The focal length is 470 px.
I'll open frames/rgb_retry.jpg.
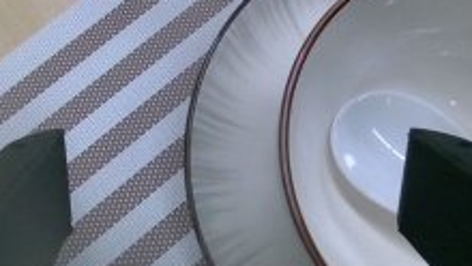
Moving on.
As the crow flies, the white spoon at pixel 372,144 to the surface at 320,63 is thirty-seven millimetres.
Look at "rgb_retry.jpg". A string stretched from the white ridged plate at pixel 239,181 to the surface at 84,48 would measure ninety-five millimetres.
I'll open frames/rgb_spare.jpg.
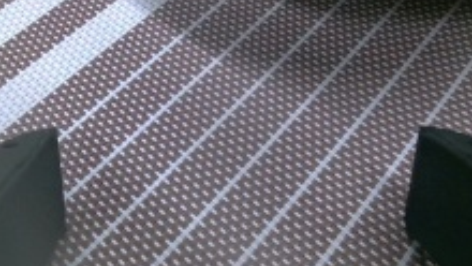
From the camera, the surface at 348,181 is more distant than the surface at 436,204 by twenty-seven millimetres.
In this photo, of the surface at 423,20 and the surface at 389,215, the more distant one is the surface at 423,20.
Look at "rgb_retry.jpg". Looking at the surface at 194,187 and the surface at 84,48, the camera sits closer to the surface at 194,187.
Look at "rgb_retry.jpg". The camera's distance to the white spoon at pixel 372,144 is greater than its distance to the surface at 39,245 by ninety-seven millimetres.
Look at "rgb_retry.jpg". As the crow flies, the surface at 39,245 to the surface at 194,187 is ninety millimetres.
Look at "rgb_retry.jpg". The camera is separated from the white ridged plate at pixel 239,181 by one hundred eighty-nine millimetres.
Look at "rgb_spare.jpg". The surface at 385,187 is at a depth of one hundred ten millimetres.
